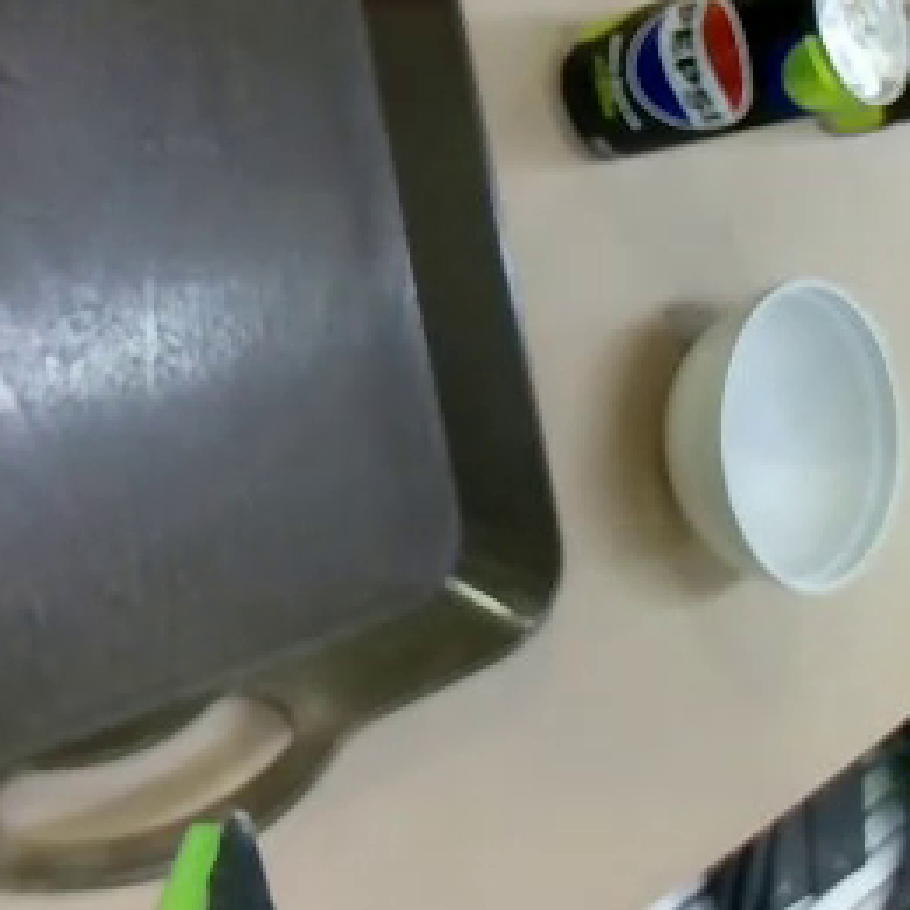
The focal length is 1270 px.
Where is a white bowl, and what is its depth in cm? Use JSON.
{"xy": [785, 439], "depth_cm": 50.6}
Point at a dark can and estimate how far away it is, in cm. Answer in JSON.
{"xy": [810, 36], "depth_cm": 36.5}
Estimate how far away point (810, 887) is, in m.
0.76
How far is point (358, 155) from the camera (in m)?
0.40
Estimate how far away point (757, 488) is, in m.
0.49
